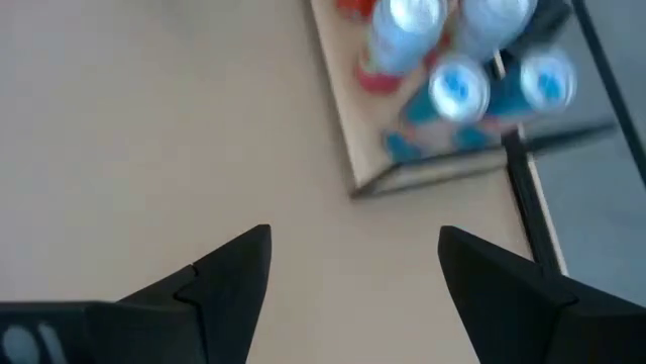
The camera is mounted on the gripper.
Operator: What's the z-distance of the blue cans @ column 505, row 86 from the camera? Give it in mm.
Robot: 289mm
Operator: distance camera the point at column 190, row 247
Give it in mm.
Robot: 381mm
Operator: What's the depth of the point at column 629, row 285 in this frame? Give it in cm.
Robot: 132.9cm
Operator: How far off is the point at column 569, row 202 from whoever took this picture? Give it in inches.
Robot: 53.8in
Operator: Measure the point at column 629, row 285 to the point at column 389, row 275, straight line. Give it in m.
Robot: 1.516m
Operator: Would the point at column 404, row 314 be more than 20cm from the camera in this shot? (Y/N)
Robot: Y
